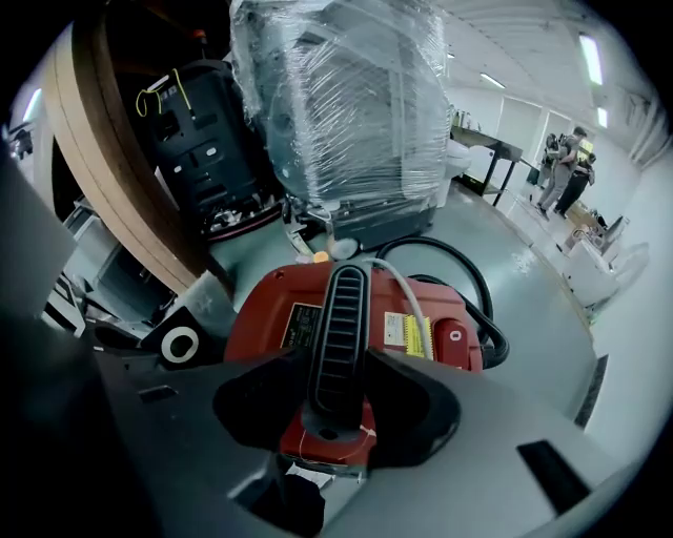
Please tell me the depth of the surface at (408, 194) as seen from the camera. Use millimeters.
Roughly 552 millimetres.
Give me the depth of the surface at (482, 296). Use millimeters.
Roughly 546 millimetres.
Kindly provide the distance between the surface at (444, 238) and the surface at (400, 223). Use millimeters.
Roughly 333 millimetres.
